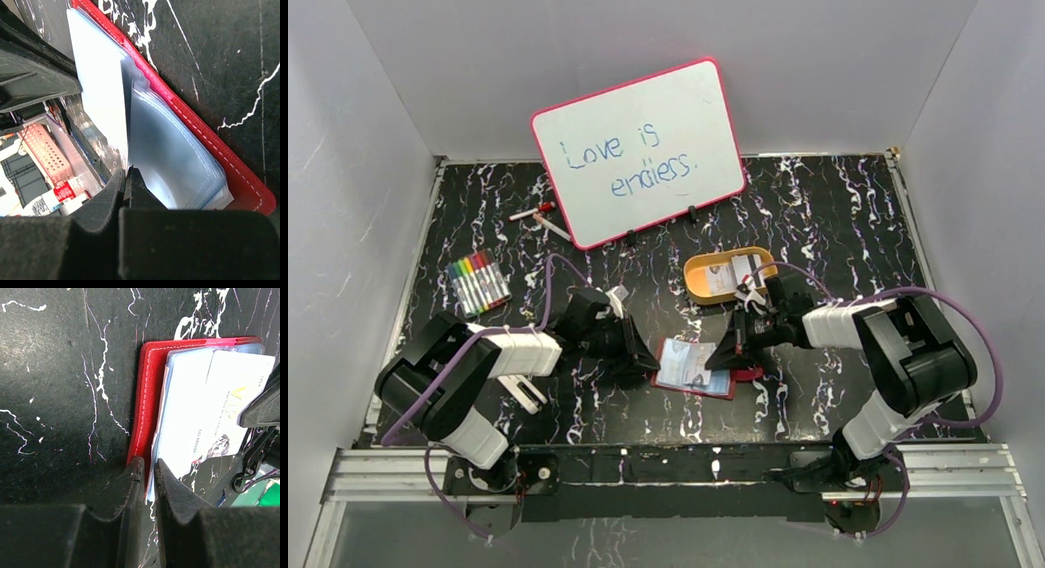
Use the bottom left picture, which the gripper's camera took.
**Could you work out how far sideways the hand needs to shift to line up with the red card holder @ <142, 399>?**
left 0.2 centimeters

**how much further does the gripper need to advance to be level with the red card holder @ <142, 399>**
roughly 1.2 centimeters

